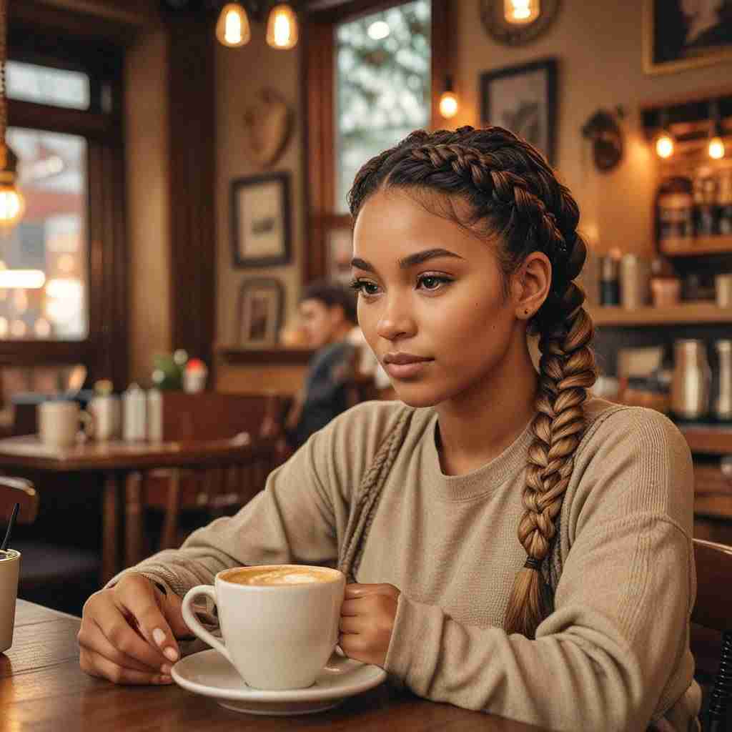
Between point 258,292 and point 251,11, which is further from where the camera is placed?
point 258,292

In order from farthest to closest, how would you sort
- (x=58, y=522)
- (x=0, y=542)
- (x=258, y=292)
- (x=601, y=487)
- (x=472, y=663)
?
(x=258, y=292) > (x=58, y=522) > (x=0, y=542) > (x=601, y=487) > (x=472, y=663)

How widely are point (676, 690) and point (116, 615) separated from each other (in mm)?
576

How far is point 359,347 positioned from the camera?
184 inches

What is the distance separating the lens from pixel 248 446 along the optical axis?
10.8 feet

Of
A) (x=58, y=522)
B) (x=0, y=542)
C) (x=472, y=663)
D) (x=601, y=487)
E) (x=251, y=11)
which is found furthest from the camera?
(x=251, y=11)

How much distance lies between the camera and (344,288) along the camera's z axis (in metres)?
5.18

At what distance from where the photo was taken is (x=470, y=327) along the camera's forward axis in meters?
1.12

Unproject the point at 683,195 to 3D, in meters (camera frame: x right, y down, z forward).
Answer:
(1.38, -0.74, 4.49)

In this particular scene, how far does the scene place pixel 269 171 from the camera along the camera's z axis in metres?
6.80

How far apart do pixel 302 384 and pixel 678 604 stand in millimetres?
5456

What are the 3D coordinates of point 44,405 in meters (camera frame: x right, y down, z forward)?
(-1.21, 0.15, 3.89)

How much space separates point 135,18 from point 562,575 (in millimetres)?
6565

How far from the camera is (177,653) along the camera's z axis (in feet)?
3.22

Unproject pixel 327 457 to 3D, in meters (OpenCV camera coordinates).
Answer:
(-0.05, 0.12, 1.39)

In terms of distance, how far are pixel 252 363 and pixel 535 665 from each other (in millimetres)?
5939

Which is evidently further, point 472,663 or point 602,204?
point 602,204

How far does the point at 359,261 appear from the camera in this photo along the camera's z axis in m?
1.13

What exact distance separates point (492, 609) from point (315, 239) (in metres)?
5.55

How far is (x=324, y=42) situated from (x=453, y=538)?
5804 millimetres

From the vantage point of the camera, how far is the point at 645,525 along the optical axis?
3.24ft

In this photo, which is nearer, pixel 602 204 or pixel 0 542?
pixel 0 542

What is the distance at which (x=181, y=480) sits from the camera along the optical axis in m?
3.38
